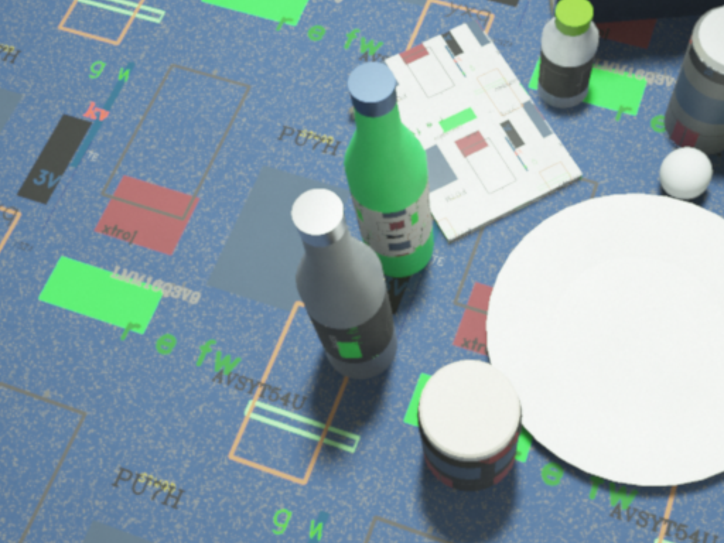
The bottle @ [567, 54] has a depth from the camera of seventy-five centimetres.
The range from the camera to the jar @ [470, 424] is fifty-nine centimetres.
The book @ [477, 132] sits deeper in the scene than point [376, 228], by twelve centimetres.
